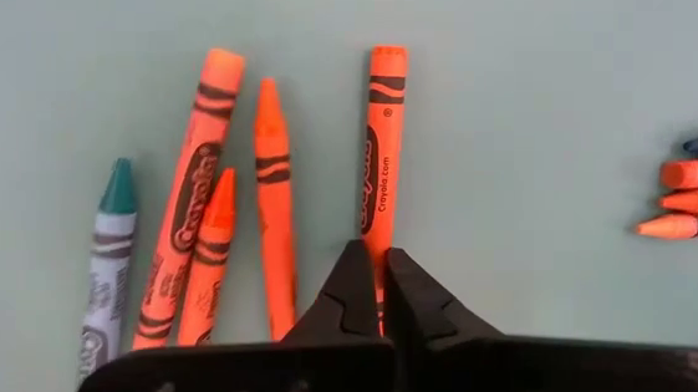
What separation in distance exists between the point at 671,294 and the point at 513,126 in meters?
0.082

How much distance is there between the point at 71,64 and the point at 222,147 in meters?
0.034

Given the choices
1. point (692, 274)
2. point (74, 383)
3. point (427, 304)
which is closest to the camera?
point (427, 304)

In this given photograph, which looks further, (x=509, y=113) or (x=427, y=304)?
(x=509, y=113)

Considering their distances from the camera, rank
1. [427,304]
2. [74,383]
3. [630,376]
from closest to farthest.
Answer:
[630,376], [427,304], [74,383]

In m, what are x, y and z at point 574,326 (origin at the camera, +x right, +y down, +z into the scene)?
(0.069, 0.040, 0.126)

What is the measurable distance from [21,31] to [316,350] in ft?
0.291

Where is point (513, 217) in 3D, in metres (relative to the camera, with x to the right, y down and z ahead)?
(0.045, 0.006, 0.111)

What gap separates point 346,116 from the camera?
0.095 m

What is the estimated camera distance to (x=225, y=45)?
0.086 m

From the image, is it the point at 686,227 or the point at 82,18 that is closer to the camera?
the point at 82,18

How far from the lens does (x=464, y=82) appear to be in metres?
0.099

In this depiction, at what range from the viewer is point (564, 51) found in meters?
0.101

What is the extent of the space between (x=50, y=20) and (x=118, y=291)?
0.198ft

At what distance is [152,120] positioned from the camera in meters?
0.087

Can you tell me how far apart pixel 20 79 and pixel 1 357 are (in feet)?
0.221

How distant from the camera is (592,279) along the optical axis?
0.401 ft

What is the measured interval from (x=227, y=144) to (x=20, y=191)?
0.151 feet

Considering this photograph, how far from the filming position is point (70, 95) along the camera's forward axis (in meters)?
0.083

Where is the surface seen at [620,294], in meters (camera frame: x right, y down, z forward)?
(0.084, 0.030, 0.126)

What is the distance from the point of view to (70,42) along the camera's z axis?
8.1 cm

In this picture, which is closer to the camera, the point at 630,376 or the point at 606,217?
the point at 630,376

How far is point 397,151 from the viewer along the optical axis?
98 millimetres
